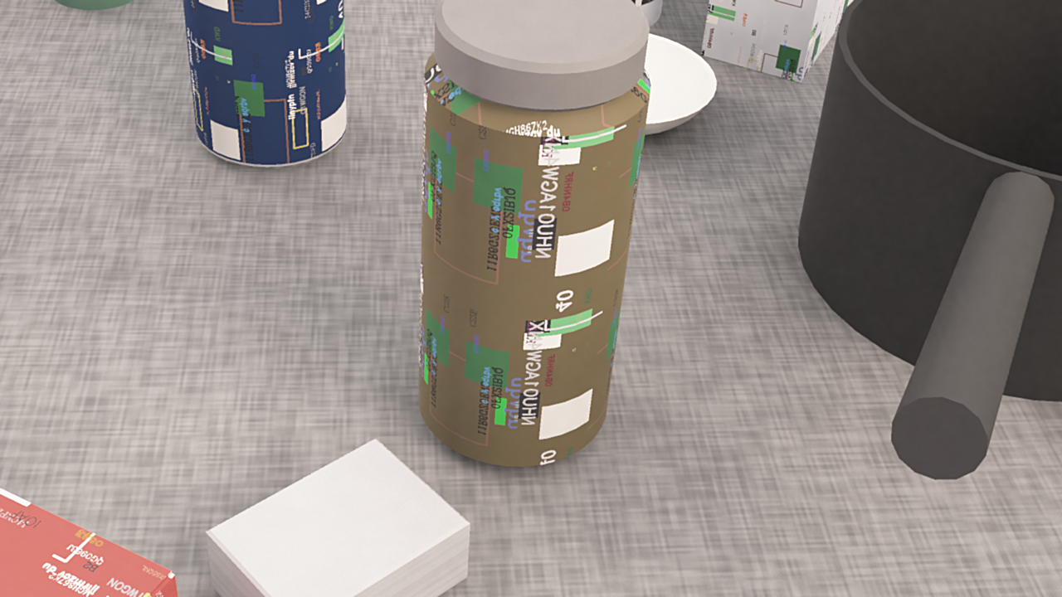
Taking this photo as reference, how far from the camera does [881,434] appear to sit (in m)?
0.481

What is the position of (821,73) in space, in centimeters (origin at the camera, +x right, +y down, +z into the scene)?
(14.8, -11.4, 68.8)

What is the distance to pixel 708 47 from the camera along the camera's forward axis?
2.259 feet

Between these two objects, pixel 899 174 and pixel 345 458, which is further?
pixel 899 174

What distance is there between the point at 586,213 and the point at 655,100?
270 millimetres

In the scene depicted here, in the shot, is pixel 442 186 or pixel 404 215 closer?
pixel 442 186

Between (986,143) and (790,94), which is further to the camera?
(790,94)

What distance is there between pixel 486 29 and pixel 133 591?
0.591 ft

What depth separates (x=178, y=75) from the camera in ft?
2.115

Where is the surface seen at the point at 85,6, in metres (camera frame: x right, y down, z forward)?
(-0.226, -0.148, 0.688)

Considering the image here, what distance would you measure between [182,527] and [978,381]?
246mm

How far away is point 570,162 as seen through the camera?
0.376 m

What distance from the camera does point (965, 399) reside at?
0.309m

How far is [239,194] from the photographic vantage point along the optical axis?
22.47 inches

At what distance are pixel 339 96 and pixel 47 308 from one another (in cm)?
15.6

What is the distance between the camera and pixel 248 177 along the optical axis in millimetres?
581

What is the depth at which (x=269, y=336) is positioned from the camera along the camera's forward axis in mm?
501
